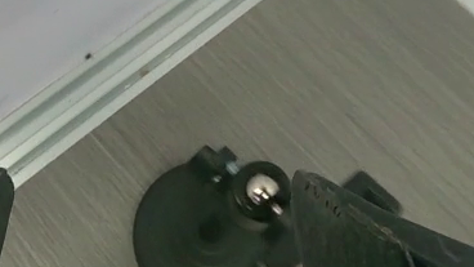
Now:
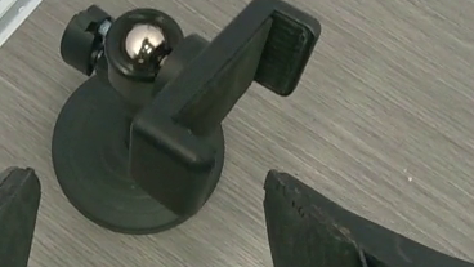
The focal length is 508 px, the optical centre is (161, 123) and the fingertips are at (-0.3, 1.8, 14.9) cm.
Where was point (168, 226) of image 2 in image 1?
out of view
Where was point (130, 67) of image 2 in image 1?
[248, 207]
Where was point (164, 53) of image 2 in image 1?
[276, 201]
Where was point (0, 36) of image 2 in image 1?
[106, 108]
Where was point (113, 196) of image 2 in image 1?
out of view
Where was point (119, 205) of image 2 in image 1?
out of view
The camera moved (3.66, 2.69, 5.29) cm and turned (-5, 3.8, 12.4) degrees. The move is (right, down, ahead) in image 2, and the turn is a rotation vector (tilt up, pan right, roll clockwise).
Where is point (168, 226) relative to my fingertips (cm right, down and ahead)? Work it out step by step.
In image 1: out of view, so can't triangulate
Depth: about 31.6 cm
Right of the camera = (x - centre x) * depth / focal length = (168 - 161) * 31.6 / 508 = 0.4 cm
Down from the camera = (y - centre y) * depth / focal length = (226 - 123) * 31.6 / 508 = 6.4 cm
From the fingertips = (right, down, depth) - fingertips = (0.4, 6.4, 31.6) - (-0.3, 1.8, 14.9) = (0.7, 4.6, 16.7) cm
Would the fingertips close on that exact spot? no
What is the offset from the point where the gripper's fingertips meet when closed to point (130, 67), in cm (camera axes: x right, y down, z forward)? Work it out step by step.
In image 1: (248, 207)
Lens distortion: small
With the camera's turn undone = (248, 207) rotated by (5, -3.8, -12.4) degrees = (224, 145)
Parallax in x = 224 - 130 = 94 px
Pixels from centre = 224 - 161 = 63 px
Depth = (focal length * move right - pixels from centre * move ahead) / parallax = (508 * 3.66 - 63 * 5.29) / 94 = (1859.28 - 333.27) / 94 = 1526.01 / 94 = 16.2 cm
Right of the camera = (x - centre x) * depth / focal length = (130 - 161) * 16.2 / 508 = -1.0 cm
Down from the camera = (y - centre y) * depth / focal length = (67 - 123) * 16.2 / 508 = -1.8 cm
From the fingertips = (right, down, depth) - fingertips = (-1.0, -1.8, 16.2) - (-0.3, 1.8, 14.9) = (-0.7, -3.6, 1.3) cm
Would the fingertips close on that exact spot? no
